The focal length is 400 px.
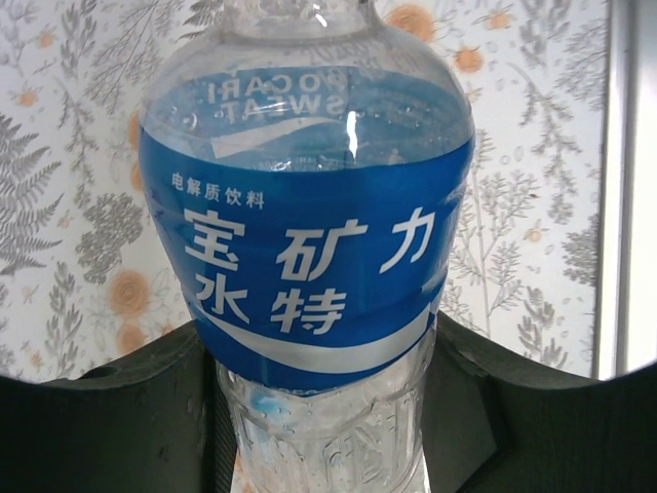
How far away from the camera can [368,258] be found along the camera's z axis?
0.061 m

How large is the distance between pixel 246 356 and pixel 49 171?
397 millimetres

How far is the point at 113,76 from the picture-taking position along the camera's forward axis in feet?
1.194

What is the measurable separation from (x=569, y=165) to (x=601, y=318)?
0.117 meters

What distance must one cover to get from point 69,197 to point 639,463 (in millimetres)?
428

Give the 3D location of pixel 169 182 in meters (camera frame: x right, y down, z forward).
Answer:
(-0.024, -0.010, 0.061)

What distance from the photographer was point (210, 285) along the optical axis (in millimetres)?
64

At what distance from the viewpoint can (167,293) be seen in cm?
34.9

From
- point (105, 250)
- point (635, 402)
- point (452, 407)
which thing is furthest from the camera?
point (105, 250)

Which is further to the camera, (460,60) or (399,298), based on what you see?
(460,60)

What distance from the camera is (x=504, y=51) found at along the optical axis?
0.312m

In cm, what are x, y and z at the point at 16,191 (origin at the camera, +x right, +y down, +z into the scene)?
(-29.1, -5.3, 37.6)

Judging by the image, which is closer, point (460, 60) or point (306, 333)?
point (306, 333)

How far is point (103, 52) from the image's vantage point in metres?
0.366

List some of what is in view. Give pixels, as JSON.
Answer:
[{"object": "clear bottle", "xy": [308, 236]}]

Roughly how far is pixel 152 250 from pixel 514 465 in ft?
1.129

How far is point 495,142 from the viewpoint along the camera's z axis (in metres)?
0.311

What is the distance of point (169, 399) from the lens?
2.87 inches
